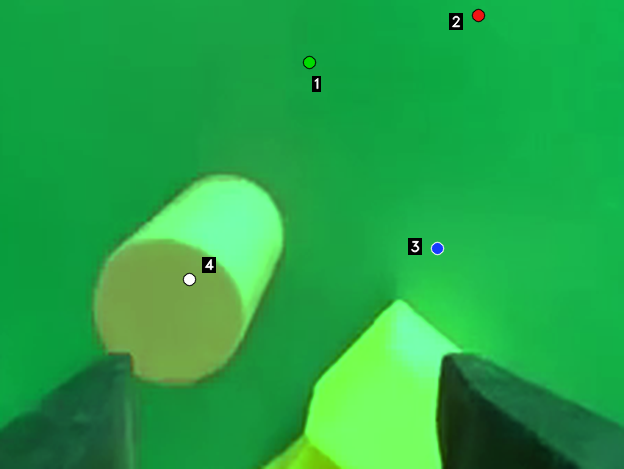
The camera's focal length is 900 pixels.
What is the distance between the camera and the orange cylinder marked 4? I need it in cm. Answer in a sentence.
By my estimate, the orange cylinder marked 4 is 17.0 cm from the camera.
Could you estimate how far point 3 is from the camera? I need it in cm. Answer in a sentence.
The distance between the lens and point 3 is 22.2 cm.
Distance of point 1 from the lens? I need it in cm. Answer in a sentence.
Point 1 lies at roughly 21.5 cm from the camera.
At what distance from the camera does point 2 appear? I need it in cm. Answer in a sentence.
Point 2 is at a depth of 20.9 cm.
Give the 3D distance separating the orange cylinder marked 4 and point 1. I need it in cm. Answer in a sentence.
The Euclidean distance from the orange cylinder marked 4 to point 1 measures 7.0 cm.
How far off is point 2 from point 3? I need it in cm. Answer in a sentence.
A straight line from point 3 to point 2 would be 5.5 cm long.
